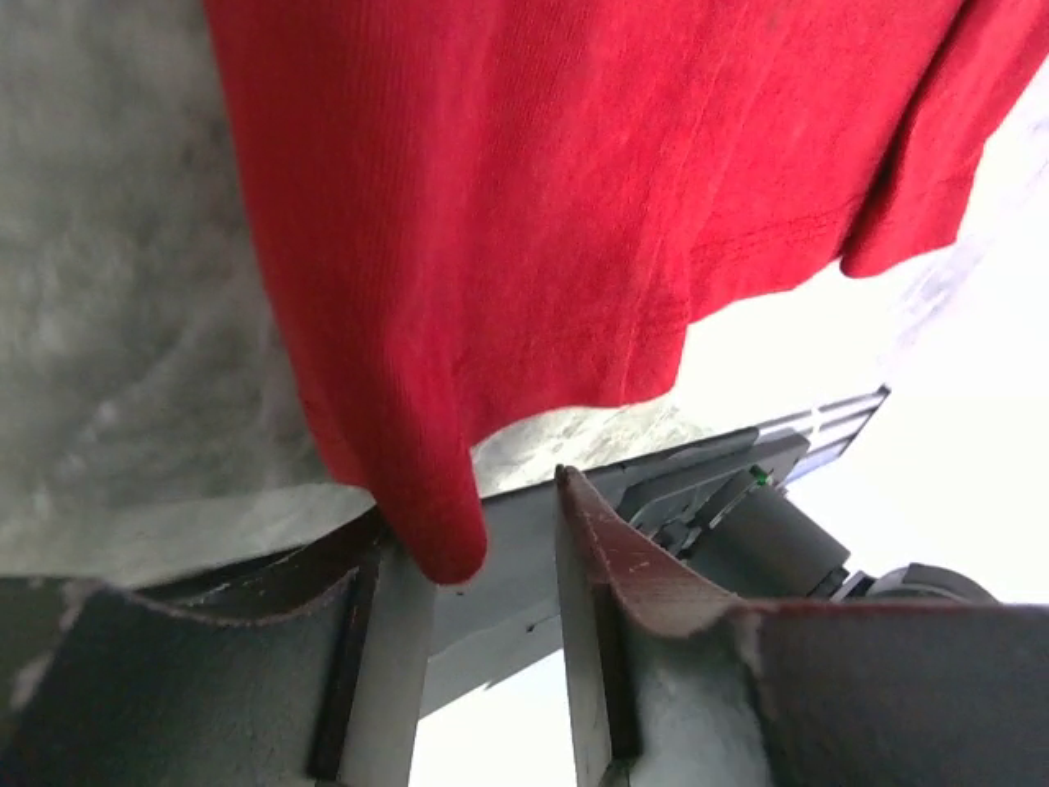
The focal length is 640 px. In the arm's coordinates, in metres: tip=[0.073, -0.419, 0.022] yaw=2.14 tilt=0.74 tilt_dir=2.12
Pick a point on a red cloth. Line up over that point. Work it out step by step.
Red cloth: pixel (504, 192)
Spot straight below the gripper: (472, 449)
Gap right in the image ≈ 0.007 m
Gap up in the image ≈ 0.069 m
Image right, in the arm's axes = (cos(yaw), sin(yaw)) = (cos(2.14), sin(2.14)) = (-0.539, 0.842)
Image up, in the arm's axes = (-sin(yaw), cos(yaw)) = (-0.842, -0.539)
Move = gap right * image right + gap up * image up = 0.007 * (-0.539, 0.842) + 0.069 * (-0.842, -0.539) = (-0.062, -0.031) m
New position = tip + move = (0.073, -0.419) + (-0.062, -0.031) = (0.011, -0.450) m
Length of the move = sqrt((-0.062)^2 + (-0.031)^2) = 0.069 m
Lined up to begin with (within 0.02 m)? 0.069 >= 0.02, so no
